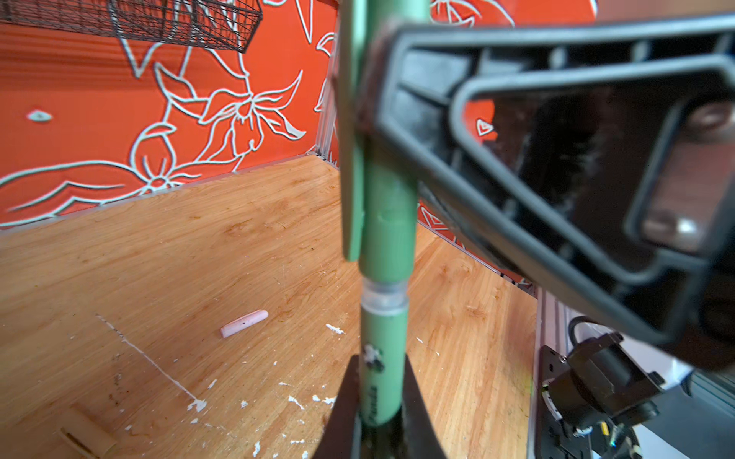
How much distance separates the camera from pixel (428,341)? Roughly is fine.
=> 42 cm
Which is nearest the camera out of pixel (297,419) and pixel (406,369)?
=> pixel (406,369)
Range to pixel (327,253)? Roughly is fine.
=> 51 cm
